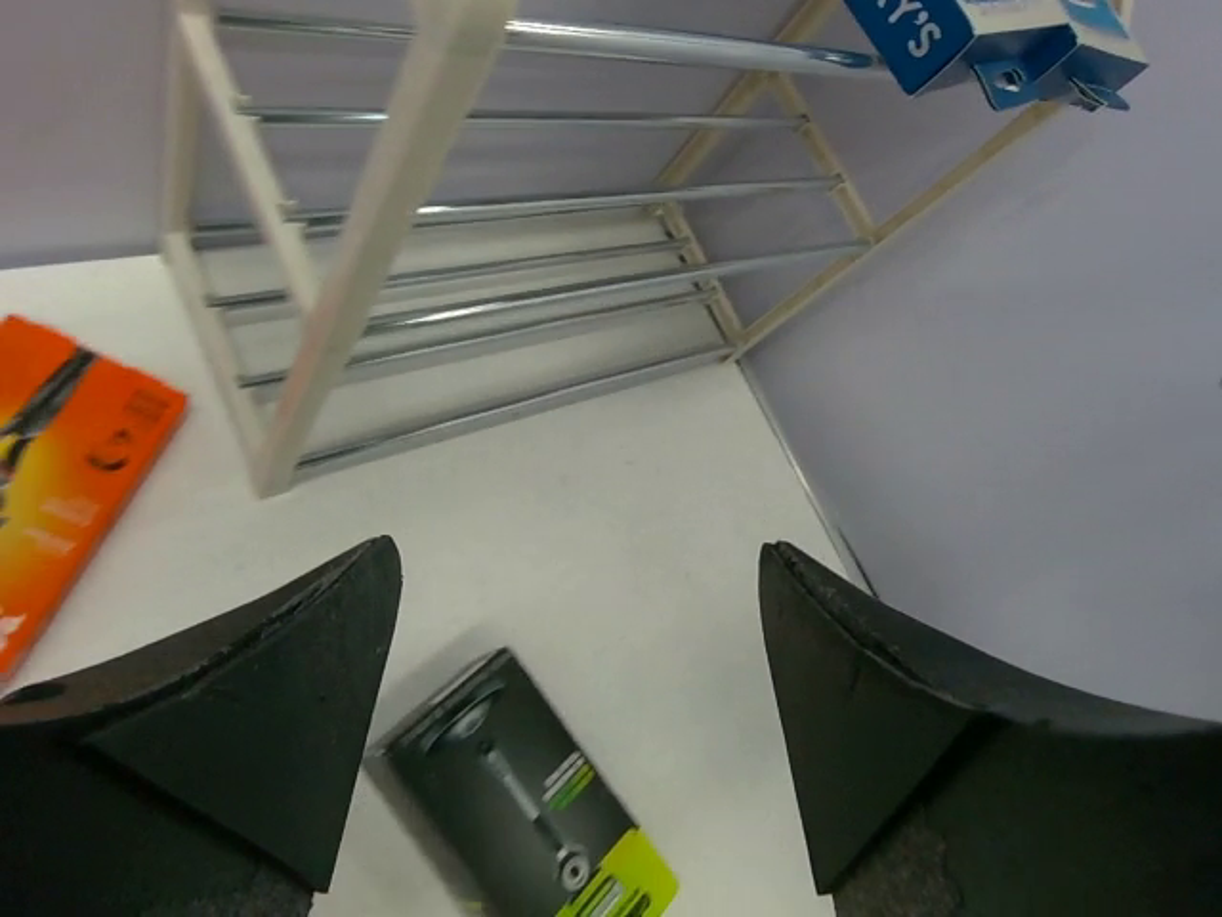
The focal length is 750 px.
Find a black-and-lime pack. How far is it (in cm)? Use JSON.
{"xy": [482, 772], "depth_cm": 41.7}
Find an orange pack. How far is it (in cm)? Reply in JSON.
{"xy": [86, 421], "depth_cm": 40.6}
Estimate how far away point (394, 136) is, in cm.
22.1
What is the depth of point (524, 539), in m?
0.548
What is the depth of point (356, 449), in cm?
49.7
